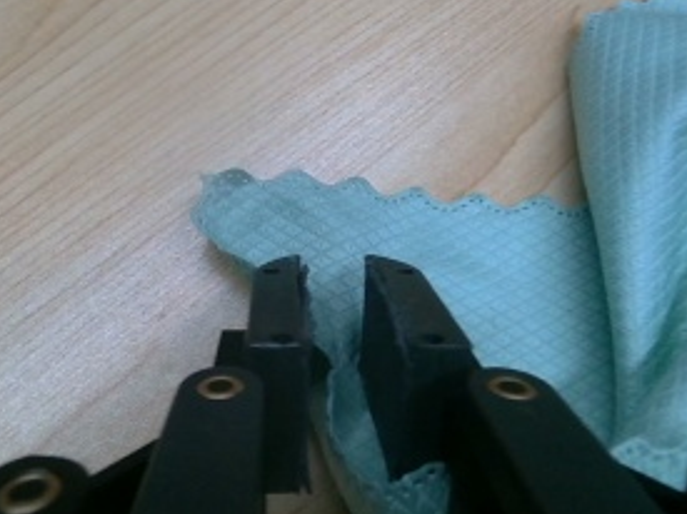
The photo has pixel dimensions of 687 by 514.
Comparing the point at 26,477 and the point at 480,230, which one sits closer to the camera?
the point at 26,477

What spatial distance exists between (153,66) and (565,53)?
0.10 m

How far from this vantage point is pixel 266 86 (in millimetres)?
134

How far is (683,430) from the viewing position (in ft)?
0.29

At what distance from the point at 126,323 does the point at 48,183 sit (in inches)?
1.55

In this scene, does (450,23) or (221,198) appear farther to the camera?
(450,23)

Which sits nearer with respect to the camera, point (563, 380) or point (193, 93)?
point (563, 380)

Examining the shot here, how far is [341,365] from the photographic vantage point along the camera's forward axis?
93 mm

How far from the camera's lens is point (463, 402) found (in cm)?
7.2

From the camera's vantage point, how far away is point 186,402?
0.208ft

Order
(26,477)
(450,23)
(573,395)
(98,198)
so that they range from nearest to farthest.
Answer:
(26,477)
(573,395)
(98,198)
(450,23)

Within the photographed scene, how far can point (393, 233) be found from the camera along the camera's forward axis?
0.345 feet

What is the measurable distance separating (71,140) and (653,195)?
122 mm

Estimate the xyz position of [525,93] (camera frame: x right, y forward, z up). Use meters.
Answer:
(0.044, 0.141, 0.040)

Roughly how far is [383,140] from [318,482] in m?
0.08

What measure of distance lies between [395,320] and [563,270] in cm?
4.4

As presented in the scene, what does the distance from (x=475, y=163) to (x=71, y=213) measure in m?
0.09

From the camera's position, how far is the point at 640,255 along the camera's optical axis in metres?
0.10

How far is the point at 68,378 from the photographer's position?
104mm

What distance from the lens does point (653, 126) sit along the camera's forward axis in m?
0.11

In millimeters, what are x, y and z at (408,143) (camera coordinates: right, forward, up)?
(15, 133, 27)

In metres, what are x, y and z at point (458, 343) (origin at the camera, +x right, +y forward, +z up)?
(0.015, 0.074, -0.011)

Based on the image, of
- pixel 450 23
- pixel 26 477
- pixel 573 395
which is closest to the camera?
pixel 26 477
